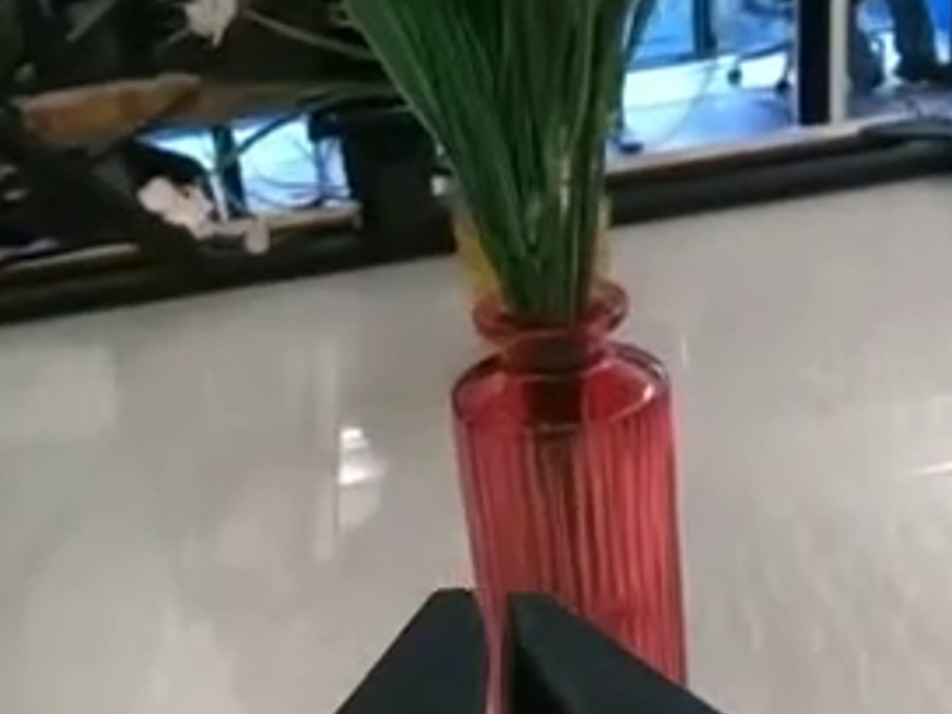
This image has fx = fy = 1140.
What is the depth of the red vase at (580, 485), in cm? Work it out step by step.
Actual span ≈ 4.9 cm
Edge pixels: (465, 493), (675, 480)
Span in the image = √((675 − 465)² + (493 − 480)²) = 210 px
Depth = focal length × actual span ÷ span in the image = 1140 × 4.9 ÷ 210 = 26.6 cm
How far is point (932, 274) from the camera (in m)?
0.591
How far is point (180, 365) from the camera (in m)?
0.643
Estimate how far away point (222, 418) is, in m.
0.567
